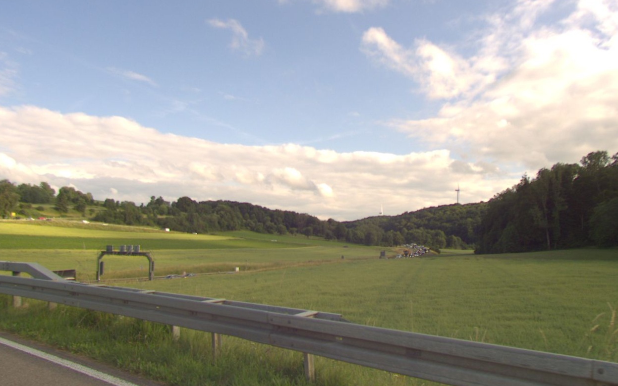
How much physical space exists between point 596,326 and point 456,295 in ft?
67.5

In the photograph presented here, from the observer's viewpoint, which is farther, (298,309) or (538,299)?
(538,299)

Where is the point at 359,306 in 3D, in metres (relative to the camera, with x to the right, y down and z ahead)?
(4.83, 10.72, 47.14)

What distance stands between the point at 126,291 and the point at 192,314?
1028 inches

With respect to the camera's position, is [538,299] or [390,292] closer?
[538,299]

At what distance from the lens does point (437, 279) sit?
248ft

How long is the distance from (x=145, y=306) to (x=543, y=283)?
52.3m

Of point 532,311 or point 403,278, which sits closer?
point 532,311

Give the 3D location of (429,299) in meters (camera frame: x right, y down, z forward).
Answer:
(13.16, 11.24, 53.19)

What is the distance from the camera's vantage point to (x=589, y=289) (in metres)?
60.8

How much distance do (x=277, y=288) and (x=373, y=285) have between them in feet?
43.9

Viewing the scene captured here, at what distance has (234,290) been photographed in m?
62.3

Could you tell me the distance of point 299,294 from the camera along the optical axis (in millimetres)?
56405

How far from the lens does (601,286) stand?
6296cm

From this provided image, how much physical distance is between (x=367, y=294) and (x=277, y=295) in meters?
10.1

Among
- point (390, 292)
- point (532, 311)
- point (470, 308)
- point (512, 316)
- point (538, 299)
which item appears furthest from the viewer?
point (390, 292)

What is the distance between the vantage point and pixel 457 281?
238 ft

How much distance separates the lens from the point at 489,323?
3887 cm

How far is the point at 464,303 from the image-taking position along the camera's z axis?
49279 millimetres

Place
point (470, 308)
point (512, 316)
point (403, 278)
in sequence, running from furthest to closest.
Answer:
1. point (403, 278)
2. point (470, 308)
3. point (512, 316)

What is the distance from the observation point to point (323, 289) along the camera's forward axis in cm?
6040

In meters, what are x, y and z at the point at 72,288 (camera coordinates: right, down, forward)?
(-3.17, 1.24, 6.58)

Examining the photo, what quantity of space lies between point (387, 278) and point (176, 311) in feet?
129
